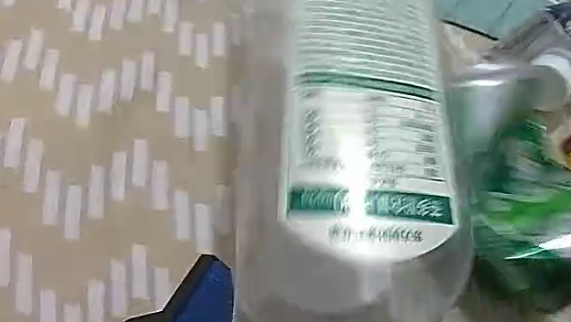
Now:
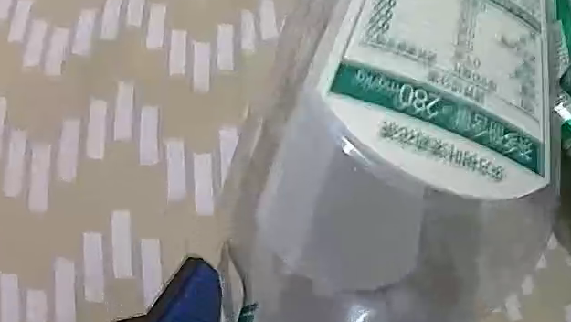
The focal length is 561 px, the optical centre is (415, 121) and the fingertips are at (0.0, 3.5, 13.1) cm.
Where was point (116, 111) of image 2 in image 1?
[134, 162]
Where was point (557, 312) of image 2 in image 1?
out of view
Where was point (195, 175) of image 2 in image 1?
[198, 221]
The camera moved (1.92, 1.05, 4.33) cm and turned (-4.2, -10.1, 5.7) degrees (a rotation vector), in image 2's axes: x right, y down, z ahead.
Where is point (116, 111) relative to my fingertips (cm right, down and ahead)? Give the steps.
In image 1: (134, 162)
Lens distortion: large, but it has little effect on this depth
Without the rotation = (134, 162) rotated by (4.2, 10.1, -5.7) degrees = (252, 140)
Disparity in x = 252 - 116 = 136 px
Pixels from centre = 252 - 415 = -163 px
Depth = (focal length * move right - pixels from centre * move ahead) / disparity = (561 * 1.92 - (-163) * 4.33) / 136 = (1077.12 - (-705.79)) / 136 = 1782.91 / 136 = 13.1 cm
Right of the camera ~ -7.7 cm
Down from the camera ~ -0.3 cm
From the fingertips = (right, down, depth) - fingertips = (-7.7, -0.3, 13.1) - (0.0, 3.5, 13.1) = (-7.7, -3.8, 0.0) cm
Would closing now pinch that exact spot? no
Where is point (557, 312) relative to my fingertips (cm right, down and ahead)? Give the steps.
In image 1: out of view, so can't triangulate
Depth ~ 16.0 cm
Right of the camera ~ 4.3 cm
Down from the camera ~ 5.8 cm
From the fingertips = (right, down, depth) - fingertips = (4.3, 5.8, 16.0) - (0.0, 3.5, 13.1) = (4.3, 2.3, 2.9) cm
Would closing now pinch that exact spot? no
